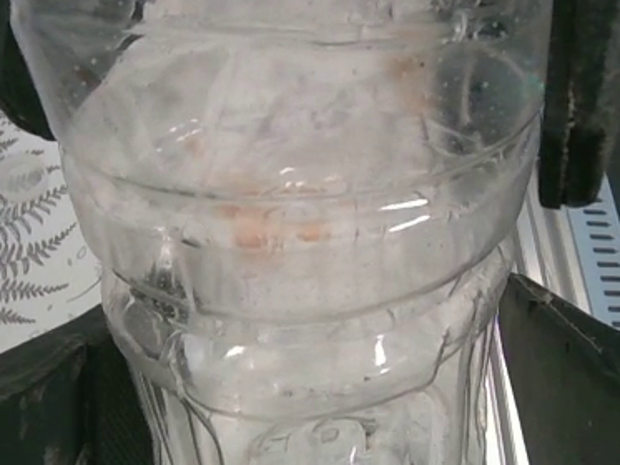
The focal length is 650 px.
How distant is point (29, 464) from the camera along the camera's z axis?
0.081 meters

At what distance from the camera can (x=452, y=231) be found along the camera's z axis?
79 mm

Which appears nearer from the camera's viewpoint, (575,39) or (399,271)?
(575,39)

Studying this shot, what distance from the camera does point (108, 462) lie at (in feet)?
0.351

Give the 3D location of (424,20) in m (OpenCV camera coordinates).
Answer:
(0.012, -0.023, 0.068)

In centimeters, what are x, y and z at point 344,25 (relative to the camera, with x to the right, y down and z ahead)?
(0.4, -2.2, 7.0)

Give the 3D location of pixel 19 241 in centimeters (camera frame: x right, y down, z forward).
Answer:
(-18.3, 0.5, 41.6)

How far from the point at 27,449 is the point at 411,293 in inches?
1.99

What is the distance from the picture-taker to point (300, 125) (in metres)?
0.068

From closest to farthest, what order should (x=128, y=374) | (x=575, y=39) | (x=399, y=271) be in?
(x=575, y=39) < (x=399, y=271) < (x=128, y=374)

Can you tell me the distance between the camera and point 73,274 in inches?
16.13

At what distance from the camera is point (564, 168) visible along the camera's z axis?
6.0 centimetres

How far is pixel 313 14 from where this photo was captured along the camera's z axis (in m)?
0.067

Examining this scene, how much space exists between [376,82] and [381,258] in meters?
0.021

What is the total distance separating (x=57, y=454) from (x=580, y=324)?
8.1 centimetres

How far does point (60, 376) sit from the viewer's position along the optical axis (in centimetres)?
9.0

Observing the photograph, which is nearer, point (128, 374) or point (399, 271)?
point (399, 271)

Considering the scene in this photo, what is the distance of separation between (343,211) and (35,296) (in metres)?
0.371

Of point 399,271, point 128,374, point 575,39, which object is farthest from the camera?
point 128,374

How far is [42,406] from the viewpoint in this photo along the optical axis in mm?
84

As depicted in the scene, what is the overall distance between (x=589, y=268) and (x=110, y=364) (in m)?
0.413

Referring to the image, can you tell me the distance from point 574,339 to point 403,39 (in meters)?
0.056
